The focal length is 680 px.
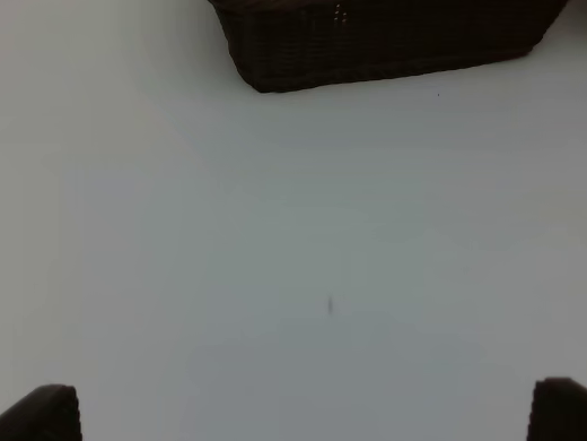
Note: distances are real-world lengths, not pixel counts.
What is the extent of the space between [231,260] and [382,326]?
8.4cm

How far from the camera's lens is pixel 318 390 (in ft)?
1.041

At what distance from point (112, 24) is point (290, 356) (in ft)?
0.852

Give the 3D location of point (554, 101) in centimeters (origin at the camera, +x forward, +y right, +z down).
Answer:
(41.7, 15.6, -7.1)

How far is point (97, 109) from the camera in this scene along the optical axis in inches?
16.23

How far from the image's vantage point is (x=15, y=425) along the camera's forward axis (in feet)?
0.332

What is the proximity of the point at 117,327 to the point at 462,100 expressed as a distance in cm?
24.0

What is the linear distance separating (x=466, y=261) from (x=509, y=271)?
0.022m

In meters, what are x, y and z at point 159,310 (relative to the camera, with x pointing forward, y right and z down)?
(0.339, -0.067, 0.045)

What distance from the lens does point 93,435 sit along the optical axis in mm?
305

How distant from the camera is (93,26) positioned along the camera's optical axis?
452 millimetres

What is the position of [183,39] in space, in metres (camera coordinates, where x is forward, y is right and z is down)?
(0.446, -0.071, -0.117)

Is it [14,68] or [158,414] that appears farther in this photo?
[14,68]

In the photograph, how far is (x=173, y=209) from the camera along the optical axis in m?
0.373

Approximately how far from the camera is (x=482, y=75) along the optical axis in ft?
1.409

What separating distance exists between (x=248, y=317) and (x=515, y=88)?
0.220 m

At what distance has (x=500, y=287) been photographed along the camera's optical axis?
0.348 m

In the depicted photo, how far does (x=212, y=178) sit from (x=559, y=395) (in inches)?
11.55

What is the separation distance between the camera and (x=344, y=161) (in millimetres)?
392
